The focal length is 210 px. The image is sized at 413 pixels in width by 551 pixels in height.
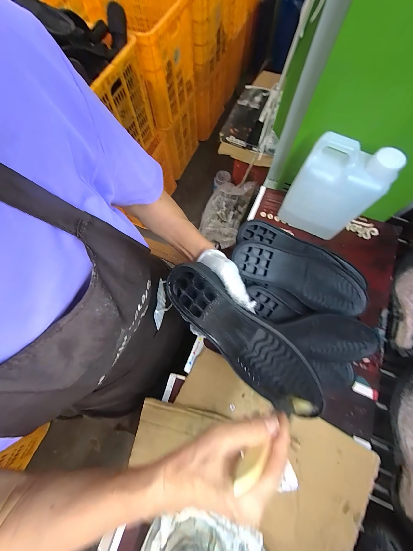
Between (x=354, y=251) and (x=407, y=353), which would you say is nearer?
(x=407, y=353)

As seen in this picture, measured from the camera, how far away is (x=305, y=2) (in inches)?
44.90

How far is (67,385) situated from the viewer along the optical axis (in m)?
0.193

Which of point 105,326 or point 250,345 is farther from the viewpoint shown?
point 250,345

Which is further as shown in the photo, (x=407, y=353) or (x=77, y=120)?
(x=407, y=353)

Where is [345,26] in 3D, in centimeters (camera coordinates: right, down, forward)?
(14.1, -25.3, 21.0)

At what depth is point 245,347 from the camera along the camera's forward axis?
257mm

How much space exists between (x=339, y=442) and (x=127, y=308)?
39.2 centimetres

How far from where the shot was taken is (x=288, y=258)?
363 mm

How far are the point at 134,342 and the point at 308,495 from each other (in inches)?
13.80

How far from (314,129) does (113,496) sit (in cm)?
62.5

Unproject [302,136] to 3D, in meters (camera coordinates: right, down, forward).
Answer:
(0.201, -0.292, 0.434)

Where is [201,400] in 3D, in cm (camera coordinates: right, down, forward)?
(-1.0, 21.4, 35.6)

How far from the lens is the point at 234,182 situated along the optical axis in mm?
1337

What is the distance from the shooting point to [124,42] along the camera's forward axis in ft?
2.738

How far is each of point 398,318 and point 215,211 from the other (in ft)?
3.127

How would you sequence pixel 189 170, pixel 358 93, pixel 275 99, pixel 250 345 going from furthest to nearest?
pixel 189 170
pixel 275 99
pixel 358 93
pixel 250 345

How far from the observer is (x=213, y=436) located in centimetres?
19.2

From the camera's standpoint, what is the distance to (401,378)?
0.397 metres

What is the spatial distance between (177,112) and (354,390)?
1.470 meters

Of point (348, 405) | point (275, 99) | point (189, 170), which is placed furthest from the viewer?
point (189, 170)

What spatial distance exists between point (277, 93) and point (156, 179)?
4.512ft

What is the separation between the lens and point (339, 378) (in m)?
0.373
